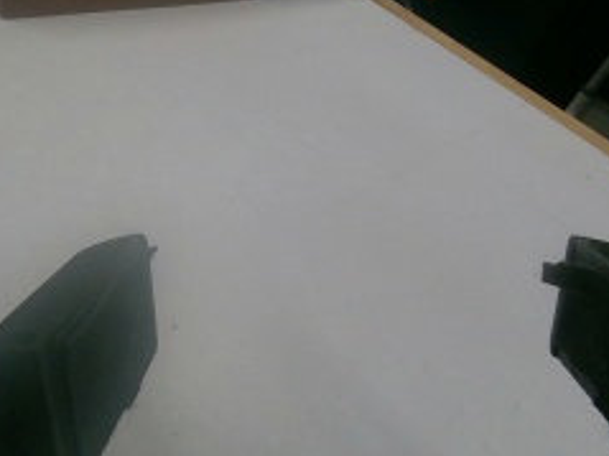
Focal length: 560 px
the point at (164, 337) / the point at (256, 332) distance (millimetres) = 32
the point at (164, 337) camera distance (millimetres) = 180
the point at (243, 266)-the point at (271, 52) closer to camera = point at (243, 266)
extra depth of the point at (533, 197) over the point at (263, 324) (millimetres) = 145
distance from camera to the point at (256, 332) (millimetres) = 195
range the point at (243, 266) to the point at (271, 52) (millimetres) = 198
distance from camera to the point at (194, 177) (millimetres) = 246
